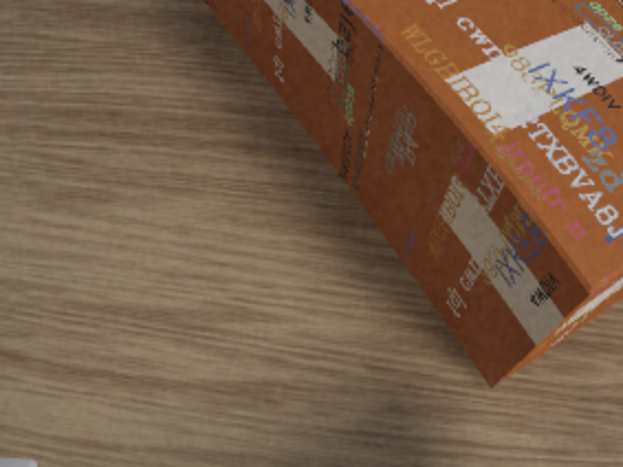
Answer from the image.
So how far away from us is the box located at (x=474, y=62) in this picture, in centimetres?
About 13 cm

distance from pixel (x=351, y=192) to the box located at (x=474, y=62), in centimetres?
About 7 cm

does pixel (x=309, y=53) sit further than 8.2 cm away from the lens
Yes

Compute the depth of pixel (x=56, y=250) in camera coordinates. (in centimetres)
About 17 cm

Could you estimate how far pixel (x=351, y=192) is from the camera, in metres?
About 0.18 m

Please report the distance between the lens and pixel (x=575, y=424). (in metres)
About 0.15 m

